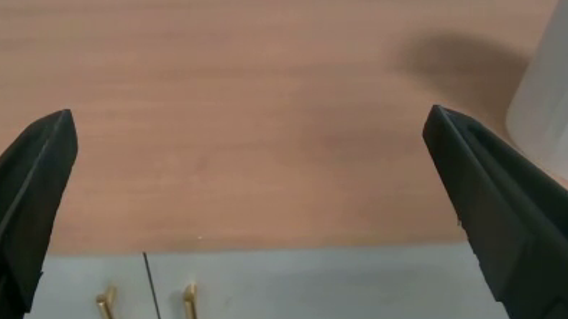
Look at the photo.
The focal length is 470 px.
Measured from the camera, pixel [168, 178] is 426 mm away.
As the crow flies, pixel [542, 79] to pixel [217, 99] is 317 mm.
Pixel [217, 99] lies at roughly 527 mm from the camera.
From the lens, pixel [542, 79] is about 449 mm away.
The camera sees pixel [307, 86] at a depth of 558 mm.
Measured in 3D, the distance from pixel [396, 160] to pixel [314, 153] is 78 mm.
